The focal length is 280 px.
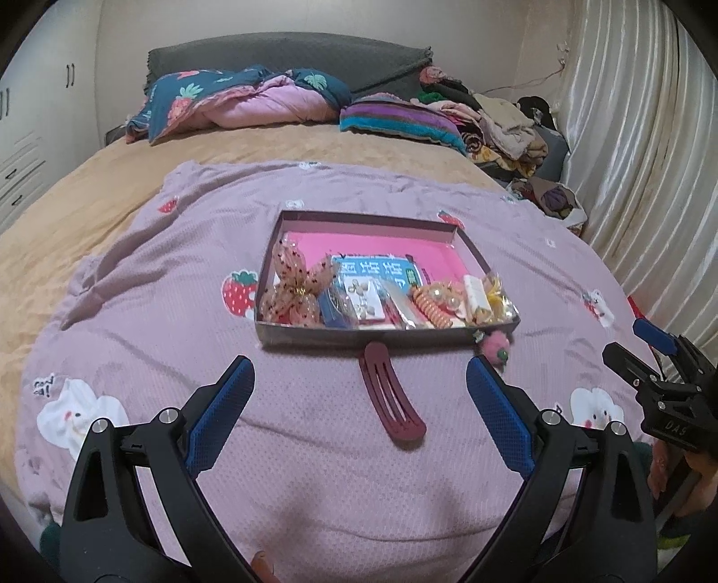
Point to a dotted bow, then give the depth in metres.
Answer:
(294, 280), 0.303 metres

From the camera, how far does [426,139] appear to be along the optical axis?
1.126 meters

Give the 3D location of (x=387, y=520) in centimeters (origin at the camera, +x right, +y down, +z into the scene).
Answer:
(2.2, 18.3, 15.6)

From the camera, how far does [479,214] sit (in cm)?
58.3

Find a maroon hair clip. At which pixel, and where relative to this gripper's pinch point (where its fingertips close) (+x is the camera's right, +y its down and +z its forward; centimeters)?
(392, 398), offset (3.2, 6.9, 10.7)

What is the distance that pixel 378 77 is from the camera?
157.1 cm

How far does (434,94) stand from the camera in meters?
1.466

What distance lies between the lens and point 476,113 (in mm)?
1424

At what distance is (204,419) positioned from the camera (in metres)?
0.068

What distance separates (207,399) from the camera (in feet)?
0.252

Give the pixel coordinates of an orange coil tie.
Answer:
(426, 305)

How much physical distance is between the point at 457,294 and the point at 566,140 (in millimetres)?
1997

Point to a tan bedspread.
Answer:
(112,179)

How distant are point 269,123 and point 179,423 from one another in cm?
131.6

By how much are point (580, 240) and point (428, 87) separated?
1.599 m

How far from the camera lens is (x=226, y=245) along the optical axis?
36.1 cm

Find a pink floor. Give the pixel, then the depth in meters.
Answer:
(404,245), 0.441 meters

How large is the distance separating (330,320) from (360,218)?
0.701ft

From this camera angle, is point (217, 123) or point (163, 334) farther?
point (217, 123)

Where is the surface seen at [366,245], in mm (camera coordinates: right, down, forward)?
(12, -62, 425)

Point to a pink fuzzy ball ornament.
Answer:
(496, 347)

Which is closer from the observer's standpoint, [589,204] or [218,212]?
[218,212]

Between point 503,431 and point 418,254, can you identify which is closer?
point 503,431
